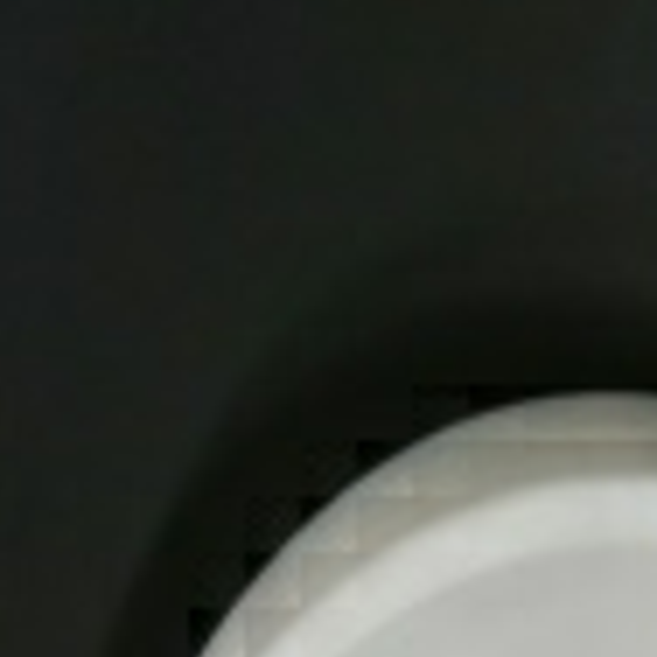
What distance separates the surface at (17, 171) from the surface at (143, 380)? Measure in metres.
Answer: Approx. 0.03m
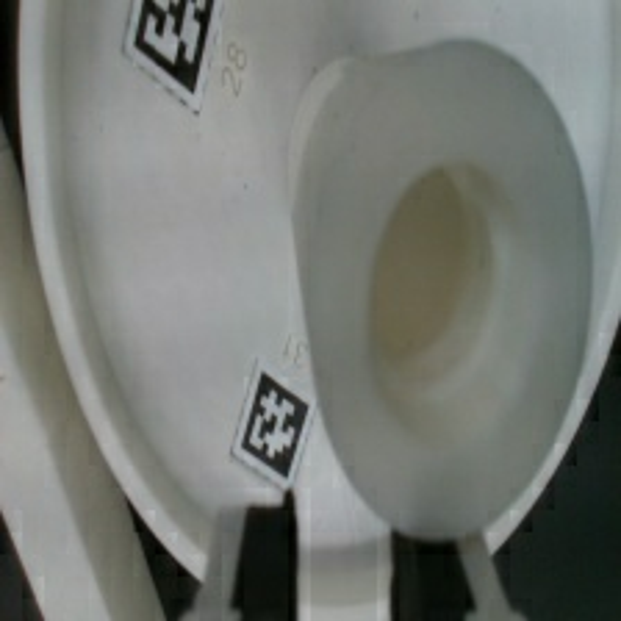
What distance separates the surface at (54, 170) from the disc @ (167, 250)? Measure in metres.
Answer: Approx. 0.04m
